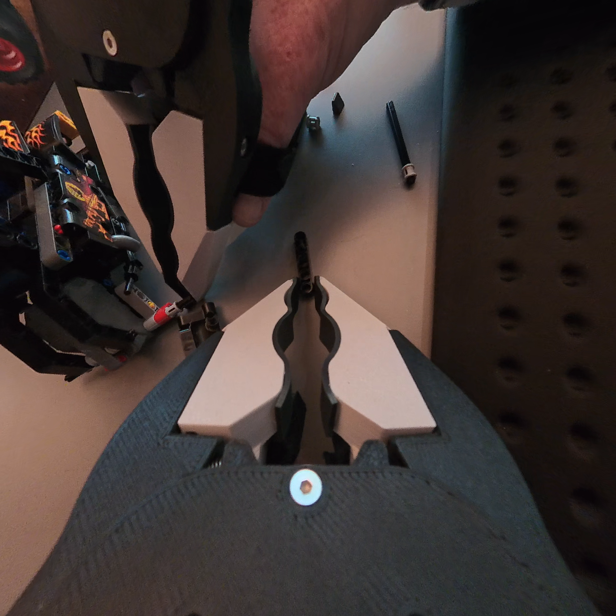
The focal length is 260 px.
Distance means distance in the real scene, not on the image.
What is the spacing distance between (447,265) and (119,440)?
143 millimetres

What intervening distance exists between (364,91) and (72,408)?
287mm

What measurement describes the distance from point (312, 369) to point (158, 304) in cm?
11.3

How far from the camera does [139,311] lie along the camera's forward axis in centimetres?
15.8

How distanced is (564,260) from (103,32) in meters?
0.19

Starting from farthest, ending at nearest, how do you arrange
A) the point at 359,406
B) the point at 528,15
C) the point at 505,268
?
the point at 528,15 → the point at 505,268 → the point at 359,406

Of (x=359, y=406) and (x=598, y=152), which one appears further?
(x=598, y=152)

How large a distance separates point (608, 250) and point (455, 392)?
0.348ft

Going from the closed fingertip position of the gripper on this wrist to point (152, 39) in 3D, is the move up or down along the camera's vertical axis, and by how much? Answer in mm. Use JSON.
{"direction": "up", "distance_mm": 64}

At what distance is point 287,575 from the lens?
1.55 inches

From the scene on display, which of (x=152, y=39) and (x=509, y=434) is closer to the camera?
(x=152, y=39)

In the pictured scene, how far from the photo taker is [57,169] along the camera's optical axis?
134 millimetres

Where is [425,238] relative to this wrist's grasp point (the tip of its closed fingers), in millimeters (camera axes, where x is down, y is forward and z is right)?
(-24, -4, 67)

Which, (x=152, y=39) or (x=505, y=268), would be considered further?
(x=505, y=268)

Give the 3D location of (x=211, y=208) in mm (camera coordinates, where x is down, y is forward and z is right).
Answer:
(-40, 105, -39)

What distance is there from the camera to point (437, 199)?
151 mm

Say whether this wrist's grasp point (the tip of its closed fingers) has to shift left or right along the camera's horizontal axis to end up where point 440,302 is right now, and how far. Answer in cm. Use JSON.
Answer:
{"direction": "right", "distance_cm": 6.6}

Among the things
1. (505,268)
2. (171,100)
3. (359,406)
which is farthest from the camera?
(505,268)

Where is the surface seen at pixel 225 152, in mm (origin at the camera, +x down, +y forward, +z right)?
(-54, 89, -28)

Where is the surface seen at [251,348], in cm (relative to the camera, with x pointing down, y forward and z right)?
(1.4, 8.7, -1.9)

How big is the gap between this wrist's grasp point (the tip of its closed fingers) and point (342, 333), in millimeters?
65

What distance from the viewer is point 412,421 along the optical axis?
0.212 feet

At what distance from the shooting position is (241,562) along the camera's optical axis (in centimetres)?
4.1

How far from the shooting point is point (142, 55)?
80mm

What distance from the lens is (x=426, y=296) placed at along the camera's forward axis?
14.0 centimetres

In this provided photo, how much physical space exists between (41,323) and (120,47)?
115 millimetres

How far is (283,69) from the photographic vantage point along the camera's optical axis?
0.09 m
